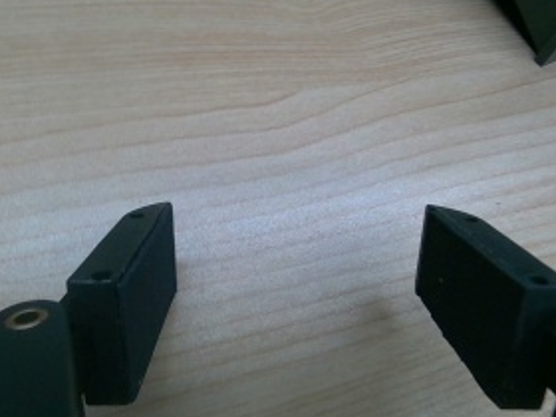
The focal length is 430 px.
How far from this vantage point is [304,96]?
143 millimetres

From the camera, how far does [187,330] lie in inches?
4.15

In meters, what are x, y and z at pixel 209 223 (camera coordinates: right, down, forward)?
(-0.019, 0.004, 0.118)

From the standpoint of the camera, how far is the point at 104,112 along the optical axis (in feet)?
0.419

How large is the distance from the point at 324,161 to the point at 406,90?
0.044 m

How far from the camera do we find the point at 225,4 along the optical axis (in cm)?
15.5

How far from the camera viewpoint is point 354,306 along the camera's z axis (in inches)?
4.54

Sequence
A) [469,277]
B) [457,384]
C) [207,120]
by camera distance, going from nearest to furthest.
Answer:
[469,277] → [457,384] → [207,120]

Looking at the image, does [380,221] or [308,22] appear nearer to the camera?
[380,221]

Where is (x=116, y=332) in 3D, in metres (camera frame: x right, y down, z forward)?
(-0.025, 0.019, 0.065)

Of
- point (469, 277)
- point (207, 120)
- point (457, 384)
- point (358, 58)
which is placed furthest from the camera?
point (358, 58)

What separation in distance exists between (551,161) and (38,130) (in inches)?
6.38

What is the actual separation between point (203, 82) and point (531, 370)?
11.5 centimetres

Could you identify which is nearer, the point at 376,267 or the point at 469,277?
the point at 469,277

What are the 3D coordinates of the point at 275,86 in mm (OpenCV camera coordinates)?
(-1, -40, 143)

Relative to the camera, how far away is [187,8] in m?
0.152

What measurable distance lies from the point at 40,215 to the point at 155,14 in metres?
0.081

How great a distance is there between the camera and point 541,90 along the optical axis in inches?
6.33

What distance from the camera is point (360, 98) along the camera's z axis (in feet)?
0.479

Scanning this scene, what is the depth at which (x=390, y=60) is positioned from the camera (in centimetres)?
15.6

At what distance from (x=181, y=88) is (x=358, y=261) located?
0.077 meters

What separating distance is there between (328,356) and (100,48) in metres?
0.118

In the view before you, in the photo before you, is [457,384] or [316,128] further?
[316,128]
